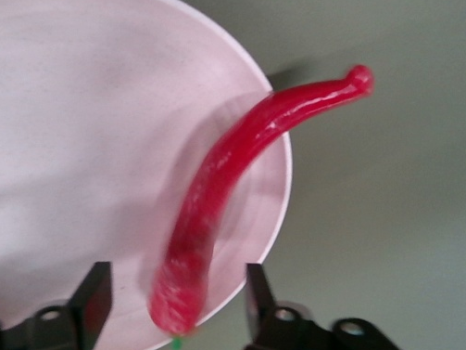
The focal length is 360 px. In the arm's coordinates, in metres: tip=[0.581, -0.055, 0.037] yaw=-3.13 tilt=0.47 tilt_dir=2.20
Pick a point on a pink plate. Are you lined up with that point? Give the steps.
Pink plate: pixel (69, 97)
Going straight down, the gripper lands at: (168, 248)
Gap right in the picture ≈ -0.035 m
Gap up in the picture ≈ 0.077 m
Picture right, in the arm's axes = (cos(yaw), sin(yaw)) = (cos(-3.13), sin(-3.13)) = (-1.000, -0.012)
Picture up, in the arm's axes = (-sin(yaw), cos(yaw)) = (0.012, -1.000)
Move = gap right × picture right + gap up × picture up = -0.035 × (-1.000, -0.012) + 0.077 × (0.012, -1.000) = (0.036, -0.077) m
Target = tip + move = (0.581, -0.055) + (0.036, -0.077) = (0.617, -0.132) m
Length of the move = √(0.036² + (-0.077)²) = 0.085 m
Lined up (within 0.02 m)? 0.085 ≥ 0.02, so no
